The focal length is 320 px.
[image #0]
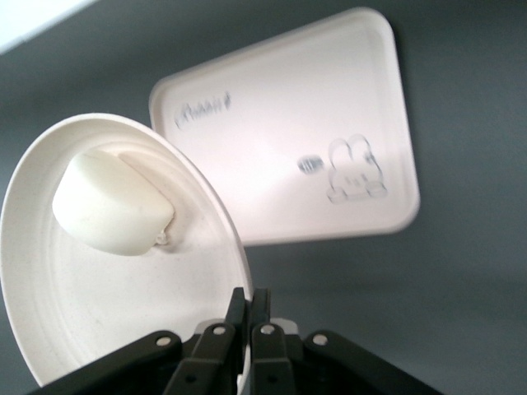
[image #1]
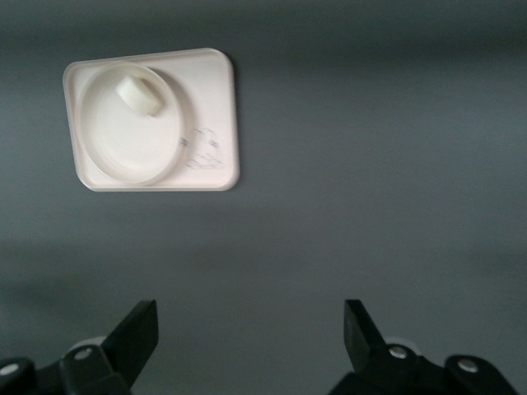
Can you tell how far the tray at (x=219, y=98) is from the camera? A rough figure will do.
50 cm

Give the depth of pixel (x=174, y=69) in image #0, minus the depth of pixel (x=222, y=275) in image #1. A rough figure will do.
-15 cm

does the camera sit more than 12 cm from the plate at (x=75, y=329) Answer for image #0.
Yes

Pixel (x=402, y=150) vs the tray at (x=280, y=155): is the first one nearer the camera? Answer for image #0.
Yes

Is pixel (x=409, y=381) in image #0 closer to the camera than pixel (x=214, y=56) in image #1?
Yes

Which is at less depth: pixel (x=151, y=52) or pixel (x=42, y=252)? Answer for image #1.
Pixel (x=151, y=52)

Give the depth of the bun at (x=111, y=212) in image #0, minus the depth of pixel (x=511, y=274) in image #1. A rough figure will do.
-30 cm

